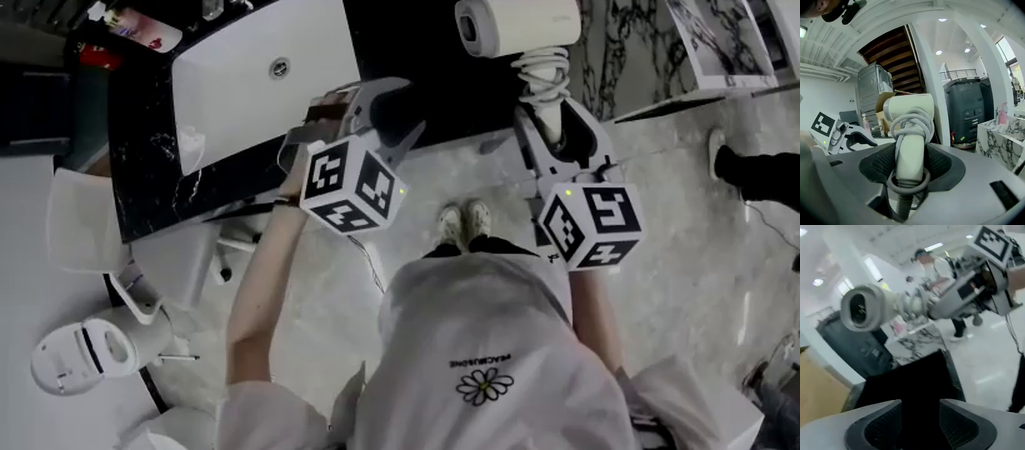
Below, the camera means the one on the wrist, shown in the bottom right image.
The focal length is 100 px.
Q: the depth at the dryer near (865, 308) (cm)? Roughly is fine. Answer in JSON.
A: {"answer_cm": 13}
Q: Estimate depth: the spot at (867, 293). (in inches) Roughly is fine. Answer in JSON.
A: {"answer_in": 5}
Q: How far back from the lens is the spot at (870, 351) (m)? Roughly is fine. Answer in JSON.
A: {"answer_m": 1.05}
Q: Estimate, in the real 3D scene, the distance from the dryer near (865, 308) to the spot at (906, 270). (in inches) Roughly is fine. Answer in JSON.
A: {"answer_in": 217}
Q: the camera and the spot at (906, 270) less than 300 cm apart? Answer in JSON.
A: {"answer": false}
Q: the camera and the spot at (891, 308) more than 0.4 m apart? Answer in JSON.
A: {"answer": false}
